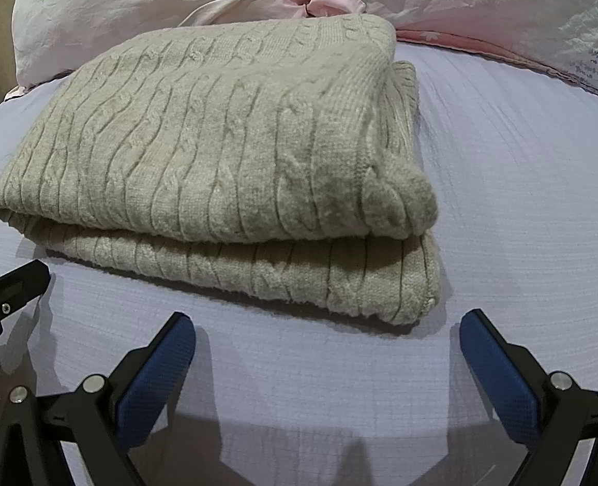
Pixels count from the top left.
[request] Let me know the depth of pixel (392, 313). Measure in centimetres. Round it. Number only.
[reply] 10
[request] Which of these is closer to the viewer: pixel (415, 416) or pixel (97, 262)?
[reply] pixel (415, 416)
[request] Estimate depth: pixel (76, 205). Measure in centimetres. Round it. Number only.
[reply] 12
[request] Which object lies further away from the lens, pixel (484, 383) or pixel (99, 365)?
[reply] pixel (99, 365)
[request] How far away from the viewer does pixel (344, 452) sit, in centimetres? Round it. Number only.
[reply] 9
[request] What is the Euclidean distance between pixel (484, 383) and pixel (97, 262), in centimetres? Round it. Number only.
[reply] 17
